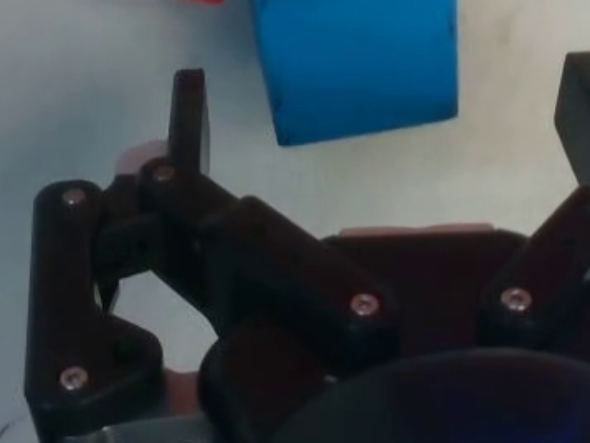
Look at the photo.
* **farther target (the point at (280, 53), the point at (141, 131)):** point at (141, 131)
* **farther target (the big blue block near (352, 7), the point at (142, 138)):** point at (142, 138)
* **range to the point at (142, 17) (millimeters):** 301
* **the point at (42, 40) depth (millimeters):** 301
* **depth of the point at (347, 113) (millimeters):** 271
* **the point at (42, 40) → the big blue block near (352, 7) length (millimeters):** 104
